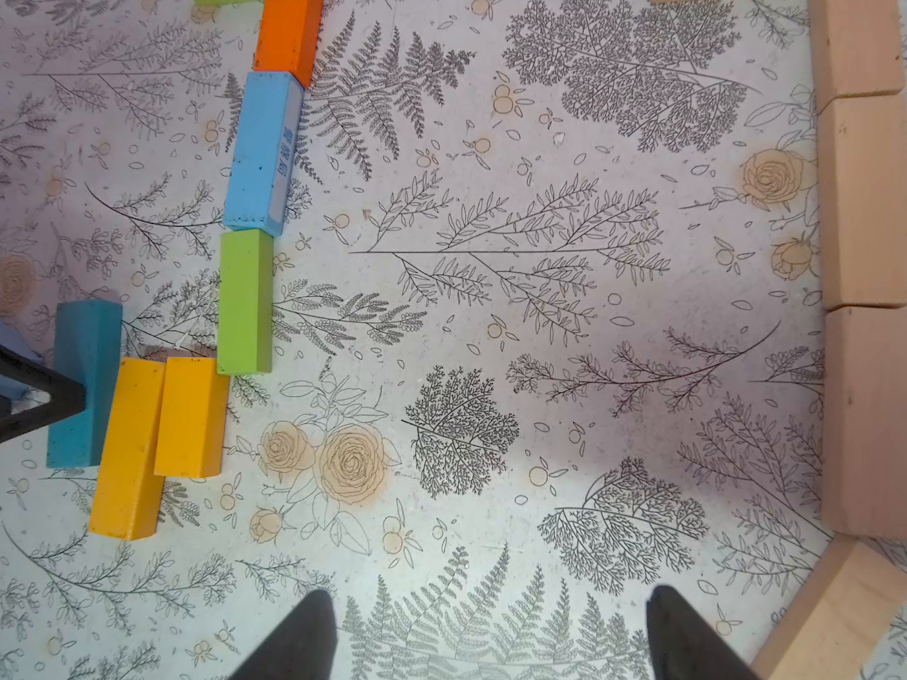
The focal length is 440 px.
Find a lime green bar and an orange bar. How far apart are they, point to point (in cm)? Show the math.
Lime green bar: pixel (244, 333), depth ≈ 23.6 cm
Orange bar: pixel (296, 20), depth ≈ 25.2 cm
Offset across the image ≈ 17.1 cm
Depth offset = 25.2 − 23.6 = 1.6 cm
Distance = √(offset across the image² + depth offset²) = √(17.1² + 1.6²) = 17.2 cm
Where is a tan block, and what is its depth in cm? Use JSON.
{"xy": [869, 488], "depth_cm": 17.9}
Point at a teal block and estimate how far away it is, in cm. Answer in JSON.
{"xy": [89, 322], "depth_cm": 25.1}
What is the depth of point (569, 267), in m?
0.23
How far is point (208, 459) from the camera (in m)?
0.23
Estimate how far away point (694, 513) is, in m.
0.20
